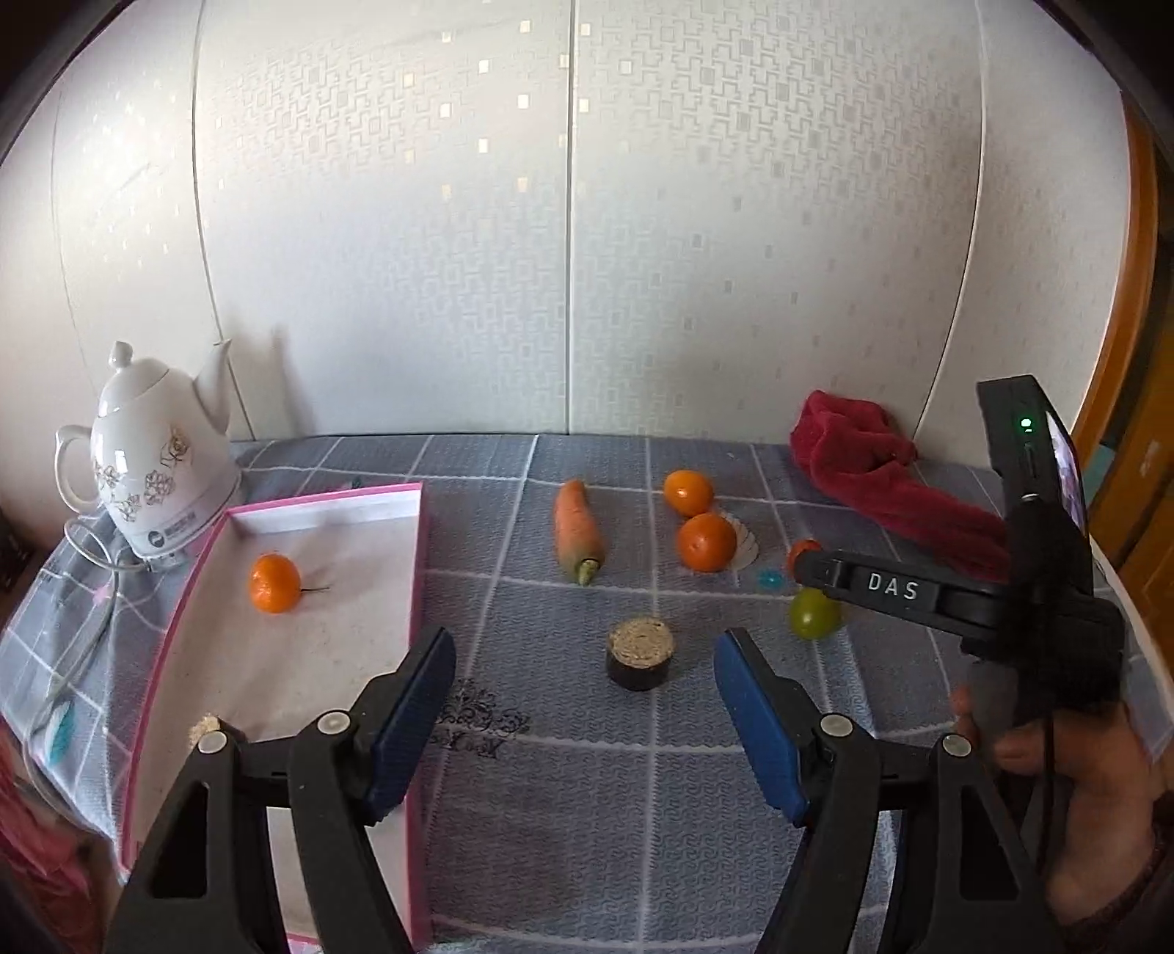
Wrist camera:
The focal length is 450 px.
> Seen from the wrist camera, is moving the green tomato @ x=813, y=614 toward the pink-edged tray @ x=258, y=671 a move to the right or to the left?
Left
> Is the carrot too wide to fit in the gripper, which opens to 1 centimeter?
Yes
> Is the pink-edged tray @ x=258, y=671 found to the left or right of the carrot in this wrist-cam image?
Left
